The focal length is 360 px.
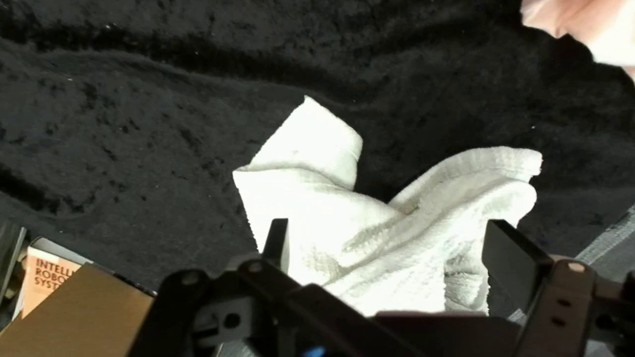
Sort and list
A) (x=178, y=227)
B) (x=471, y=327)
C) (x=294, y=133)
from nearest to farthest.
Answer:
1. (x=471, y=327)
2. (x=294, y=133)
3. (x=178, y=227)

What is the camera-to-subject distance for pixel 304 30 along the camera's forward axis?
0.237 meters

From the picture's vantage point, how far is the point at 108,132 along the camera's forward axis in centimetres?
27.9

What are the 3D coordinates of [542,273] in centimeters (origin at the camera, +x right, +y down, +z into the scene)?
(7.4, 3.1, 12.1)

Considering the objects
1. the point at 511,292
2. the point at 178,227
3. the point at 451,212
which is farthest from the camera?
the point at 178,227

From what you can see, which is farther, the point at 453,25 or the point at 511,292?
the point at 453,25

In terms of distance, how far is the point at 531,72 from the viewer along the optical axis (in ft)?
0.756

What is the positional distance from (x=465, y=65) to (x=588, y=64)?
0.240ft

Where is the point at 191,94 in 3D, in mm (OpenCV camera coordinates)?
(-92, -62, 261)

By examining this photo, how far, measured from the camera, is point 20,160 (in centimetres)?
29.8

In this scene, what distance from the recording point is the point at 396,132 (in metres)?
0.256

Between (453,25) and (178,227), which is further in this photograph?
(178,227)

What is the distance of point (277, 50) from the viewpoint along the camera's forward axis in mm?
243

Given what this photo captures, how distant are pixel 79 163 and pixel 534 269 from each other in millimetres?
318

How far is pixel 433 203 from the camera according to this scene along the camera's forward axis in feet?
0.695

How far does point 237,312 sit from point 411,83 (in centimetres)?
18.8

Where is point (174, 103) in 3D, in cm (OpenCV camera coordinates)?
(-10.5, -5.6, 26.5)

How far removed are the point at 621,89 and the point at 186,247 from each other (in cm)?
33.7

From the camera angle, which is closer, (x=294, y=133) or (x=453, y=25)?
(x=453, y=25)

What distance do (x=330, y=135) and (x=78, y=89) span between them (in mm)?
189

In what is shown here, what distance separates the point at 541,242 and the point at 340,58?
0.203m

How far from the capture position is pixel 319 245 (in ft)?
0.841

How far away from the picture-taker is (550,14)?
20.3 cm
